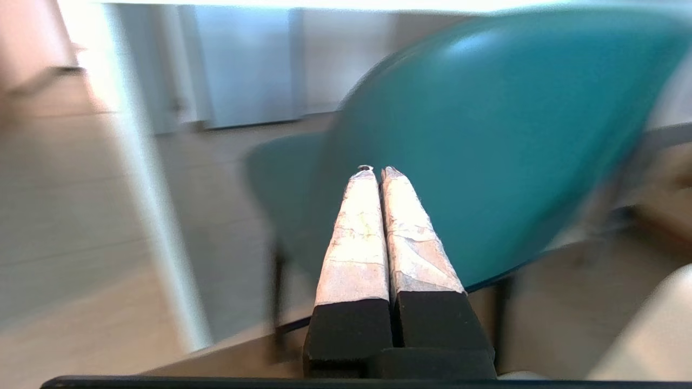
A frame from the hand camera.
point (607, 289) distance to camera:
1.20m
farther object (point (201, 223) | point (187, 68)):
point (187, 68)
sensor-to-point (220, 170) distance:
1.84m
